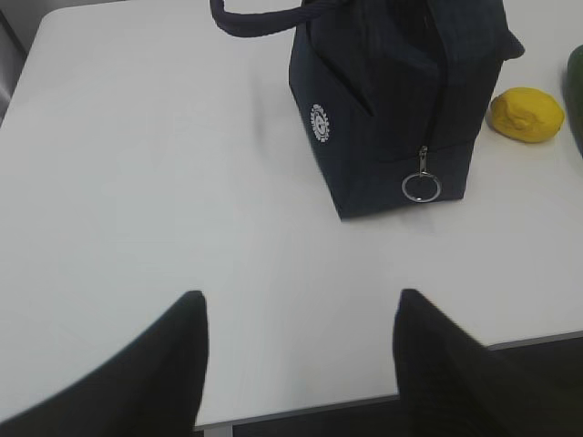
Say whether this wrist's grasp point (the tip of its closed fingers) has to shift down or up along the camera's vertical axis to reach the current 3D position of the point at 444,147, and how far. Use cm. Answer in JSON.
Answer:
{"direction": "up", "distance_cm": 7.7}

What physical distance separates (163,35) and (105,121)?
0.17m

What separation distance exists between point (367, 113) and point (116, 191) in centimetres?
26.6

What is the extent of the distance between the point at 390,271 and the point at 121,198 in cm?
26.8

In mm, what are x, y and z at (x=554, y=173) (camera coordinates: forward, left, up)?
(448, -260, 30)

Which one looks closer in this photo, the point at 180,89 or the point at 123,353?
the point at 123,353

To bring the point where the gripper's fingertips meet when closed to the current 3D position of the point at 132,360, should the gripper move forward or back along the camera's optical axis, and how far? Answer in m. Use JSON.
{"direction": "back", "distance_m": 0.036}

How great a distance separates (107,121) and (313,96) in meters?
0.25

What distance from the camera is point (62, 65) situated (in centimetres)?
57.4

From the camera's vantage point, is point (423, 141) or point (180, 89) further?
point (180, 89)

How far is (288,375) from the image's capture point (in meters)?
0.34

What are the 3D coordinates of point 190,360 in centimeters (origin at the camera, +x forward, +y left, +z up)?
(10.4, 2.3, -3.6)

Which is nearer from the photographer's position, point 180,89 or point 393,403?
point 393,403

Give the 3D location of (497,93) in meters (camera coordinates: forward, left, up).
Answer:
(0.514, -0.235, 0.125)

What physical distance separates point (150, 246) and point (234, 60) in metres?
0.28

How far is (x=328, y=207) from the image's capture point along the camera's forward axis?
0.43 metres

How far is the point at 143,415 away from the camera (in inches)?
3.00

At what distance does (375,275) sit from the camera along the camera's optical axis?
0.39 m

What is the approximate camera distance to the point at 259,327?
0.36 m

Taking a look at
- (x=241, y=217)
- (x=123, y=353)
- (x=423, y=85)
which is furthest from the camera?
(x=241, y=217)

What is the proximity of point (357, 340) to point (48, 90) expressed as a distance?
46.3cm

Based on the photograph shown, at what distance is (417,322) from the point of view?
3.81 inches

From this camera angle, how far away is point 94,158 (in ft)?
1.57

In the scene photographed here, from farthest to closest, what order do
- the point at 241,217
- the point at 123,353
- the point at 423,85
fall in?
the point at 241,217
the point at 423,85
the point at 123,353

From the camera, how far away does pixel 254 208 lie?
0.43 meters

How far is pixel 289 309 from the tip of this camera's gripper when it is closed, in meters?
0.26

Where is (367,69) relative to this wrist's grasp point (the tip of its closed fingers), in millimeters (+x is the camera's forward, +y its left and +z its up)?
(189, -50, 124)
